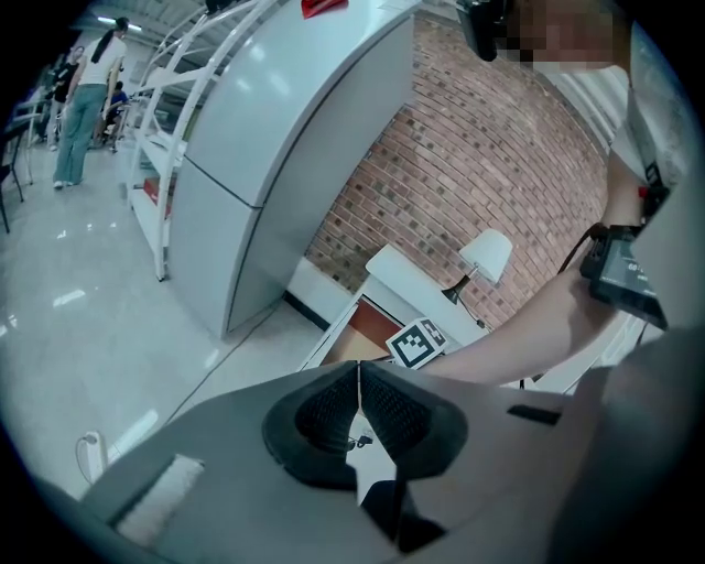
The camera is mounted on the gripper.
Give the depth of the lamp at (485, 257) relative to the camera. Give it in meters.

0.574 m.

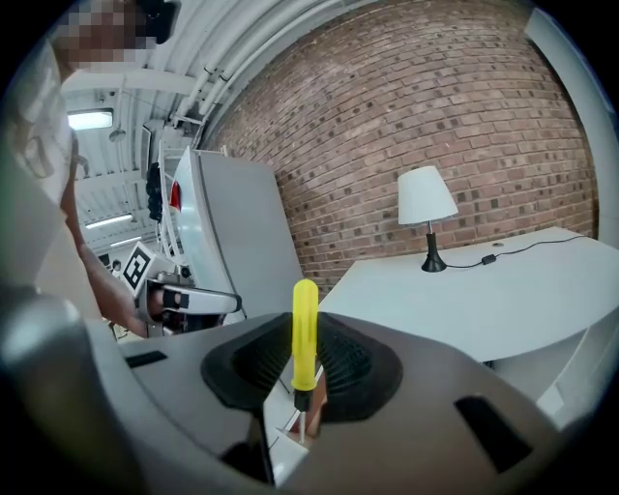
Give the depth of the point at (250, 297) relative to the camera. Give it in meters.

0.663 m.

